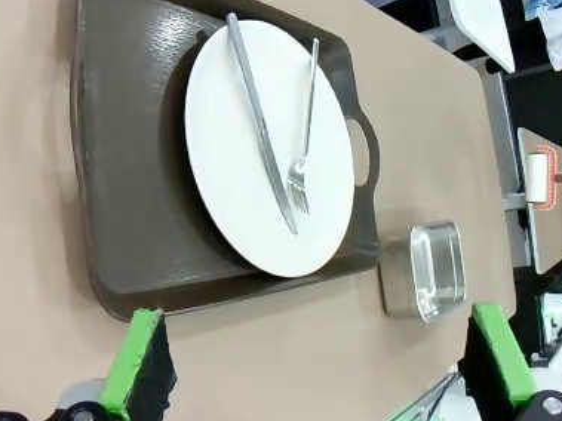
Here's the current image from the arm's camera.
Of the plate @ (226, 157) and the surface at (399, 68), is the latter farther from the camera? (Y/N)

Y.

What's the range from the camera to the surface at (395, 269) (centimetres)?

66.5 cm.

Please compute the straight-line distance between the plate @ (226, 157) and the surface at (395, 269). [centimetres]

30.0 cm.

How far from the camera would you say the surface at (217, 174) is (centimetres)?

45.4 cm.

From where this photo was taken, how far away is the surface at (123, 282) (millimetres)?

388 mm.

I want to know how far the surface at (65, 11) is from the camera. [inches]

14.5 in.

